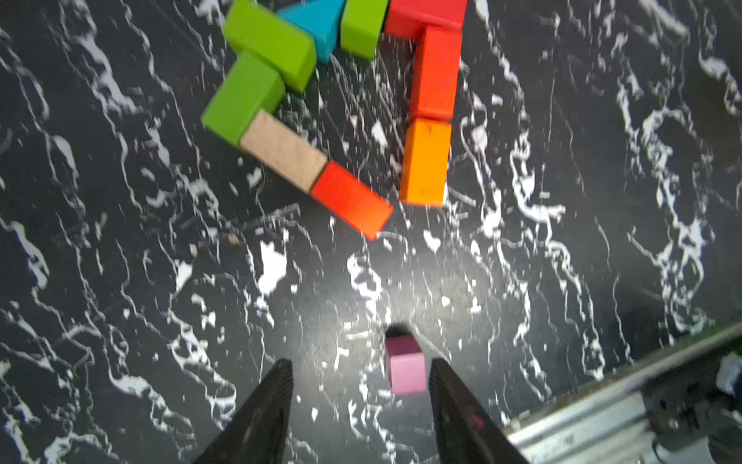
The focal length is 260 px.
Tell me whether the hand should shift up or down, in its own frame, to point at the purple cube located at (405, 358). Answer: For pointing at the purple cube located at (405, 358), the required vertical shift in the gripper's own frame is down.
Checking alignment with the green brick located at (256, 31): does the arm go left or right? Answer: Going by the photo, left.
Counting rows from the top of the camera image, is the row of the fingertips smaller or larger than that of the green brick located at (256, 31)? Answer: The row number is larger for the fingertips.
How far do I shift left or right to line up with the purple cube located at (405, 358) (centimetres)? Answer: That's 3.4 cm to the right.
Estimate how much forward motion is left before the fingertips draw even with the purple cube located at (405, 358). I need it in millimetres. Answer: Estimated 79 mm.
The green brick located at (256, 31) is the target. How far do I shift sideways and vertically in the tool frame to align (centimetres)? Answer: To line the gripper up with the green brick located at (256, 31) in its own frame, it should move 7.6 cm to the left and 12.1 cm up.
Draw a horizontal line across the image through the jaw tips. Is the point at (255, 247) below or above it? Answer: The point at (255, 247) appears above the jaw tips in the image.
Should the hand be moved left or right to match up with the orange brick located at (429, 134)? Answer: The orange brick located at (429, 134)? right.
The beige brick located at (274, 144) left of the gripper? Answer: yep
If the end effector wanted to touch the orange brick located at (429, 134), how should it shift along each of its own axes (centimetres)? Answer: Go 5.0 cm to the right, 5.8 cm up and 14.6 cm forward.
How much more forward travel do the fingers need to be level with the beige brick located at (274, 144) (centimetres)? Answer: 13.4 cm or so.
